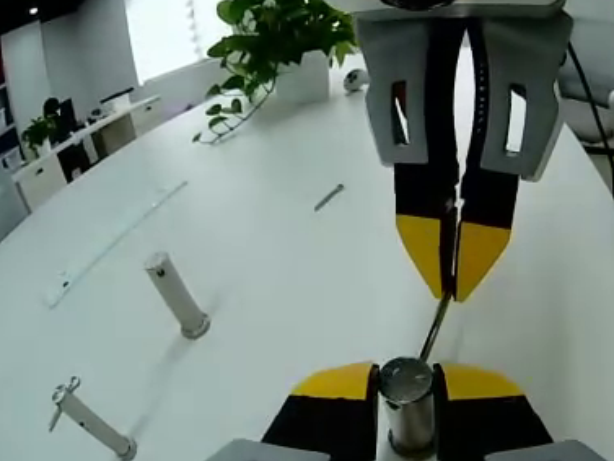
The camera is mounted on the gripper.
Give me the range from the camera to the upright silver cylindrical metal pin at x=409, y=411.
A. 4.0 cm B. 6.6 cm C. 10.7 cm
C
What's the range from the camera to point x=504, y=10?
A. 3.3 cm B. 7.6 cm C. 5.0 cm D. 11.7 cm
B
Pick the farther one: point x=357, y=204 or point x=289, y=434.
A. point x=289, y=434 B. point x=357, y=204
B
does the camera sit more than 10 cm from point x=220, y=271
A. No B. Yes
B
How far is point x=588, y=194 from me, looking through this camera?
A. 24.7 cm B. 52.3 cm
A
So how far away from us is point x=362, y=430 in this picture?
A. 7.1 cm B. 4.3 cm
A
At what distance from the camera does point x=142, y=251 appear?
A. 55.1 cm B. 36.8 cm C. 82.5 cm
B
